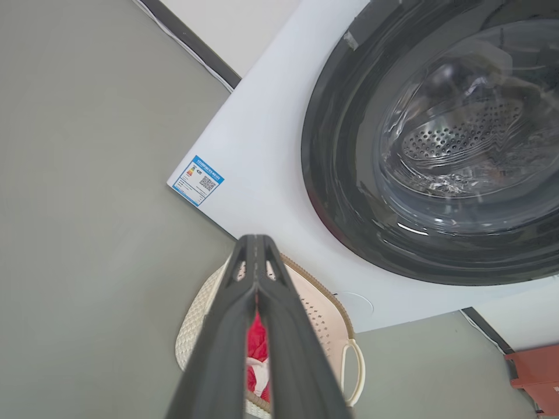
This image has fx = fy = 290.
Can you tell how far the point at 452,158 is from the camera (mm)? 447 mm
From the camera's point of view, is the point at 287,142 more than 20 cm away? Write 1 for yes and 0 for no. 1
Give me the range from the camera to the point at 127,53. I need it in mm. 708 mm
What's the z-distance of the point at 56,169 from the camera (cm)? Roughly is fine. 46 cm
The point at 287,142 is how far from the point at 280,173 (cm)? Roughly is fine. 6 cm
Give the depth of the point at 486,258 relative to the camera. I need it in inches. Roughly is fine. 19 in
